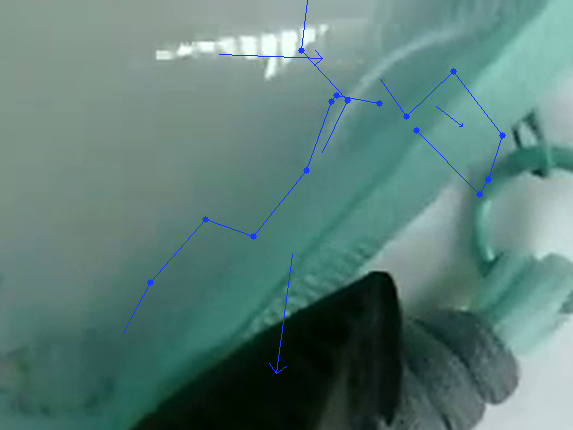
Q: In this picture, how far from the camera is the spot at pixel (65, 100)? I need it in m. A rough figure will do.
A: about 0.12m
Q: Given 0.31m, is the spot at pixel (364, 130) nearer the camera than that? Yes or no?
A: yes
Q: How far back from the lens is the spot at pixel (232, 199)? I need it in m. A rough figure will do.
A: about 0.13m
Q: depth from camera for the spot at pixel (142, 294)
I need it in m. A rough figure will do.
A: about 0.13m
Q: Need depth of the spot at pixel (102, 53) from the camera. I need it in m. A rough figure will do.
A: about 0.12m
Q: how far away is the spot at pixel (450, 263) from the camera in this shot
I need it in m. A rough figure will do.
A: about 0.14m
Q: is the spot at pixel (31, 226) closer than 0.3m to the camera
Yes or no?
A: yes
